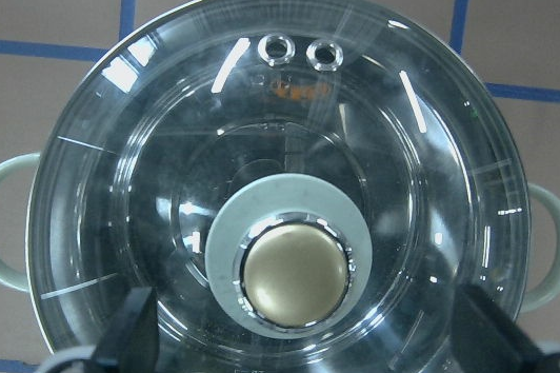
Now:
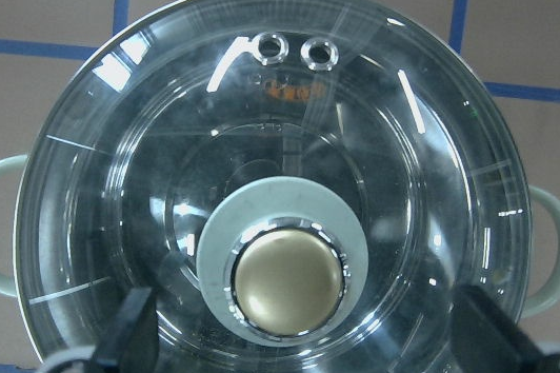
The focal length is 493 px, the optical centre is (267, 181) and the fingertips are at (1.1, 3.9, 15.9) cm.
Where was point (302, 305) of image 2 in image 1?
[309, 297]
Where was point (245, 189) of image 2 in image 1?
[253, 185]
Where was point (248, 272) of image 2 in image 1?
[257, 266]
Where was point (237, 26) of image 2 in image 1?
[244, 28]
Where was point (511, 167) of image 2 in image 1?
[510, 166]
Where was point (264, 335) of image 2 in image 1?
[272, 326]
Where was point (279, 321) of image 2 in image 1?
[287, 313]
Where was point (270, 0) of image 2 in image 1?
[275, 3]
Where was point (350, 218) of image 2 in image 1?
[354, 214]
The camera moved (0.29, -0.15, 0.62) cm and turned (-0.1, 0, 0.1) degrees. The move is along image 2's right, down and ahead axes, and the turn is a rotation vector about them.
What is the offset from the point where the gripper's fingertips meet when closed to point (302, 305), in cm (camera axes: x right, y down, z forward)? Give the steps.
Match in image 1: (309, 297)
Lens distortion: small
Without the rotation = (309, 297) rotated by (0.1, 0, -0.1) degrees = (309, 296)
Shift in y = 296 - 305 = -9 px, too small to triangulate
Depth by eye ~ 17.0 cm
Right of the camera = (x - centre x) * depth / focal length = (302 - 267) * 17.0 / 493 = 1.2 cm
Down from the camera = (y - centre y) * depth / focal length = (305 - 181) * 17.0 / 493 = 4.3 cm
From the fingertips = (right, down, depth) - fingertips = (1.2, 4.3, 17.0) - (1.1, 3.9, 15.9) = (0.1, 0.4, 1.1) cm
Between the fingers? maybe
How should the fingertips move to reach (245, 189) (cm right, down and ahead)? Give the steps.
Match in image 1: (253, 185)
Lens distortion: small
Without the rotation = (253, 185) rotated by (0.1, 0, -0.1) degrees = (253, 184)
Shift in x = 253 - 245 = 8 px, too small to triangulate
Depth by eye ~ 18.7 cm
Right of the camera = (x - centre x) * depth / focal length = (245 - 267) * 18.7 / 493 = -0.8 cm
Down from the camera = (y - centre y) * depth / focal length = (189 - 181) * 18.7 / 493 = 0.3 cm
From the fingertips = (right, down, depth) - fingertips = (-0.8, 0.3, 18.7) - (1.1, 3.9, 15.9) = (-1.9, -3.6, 2.8) cm
Between the fingers? no
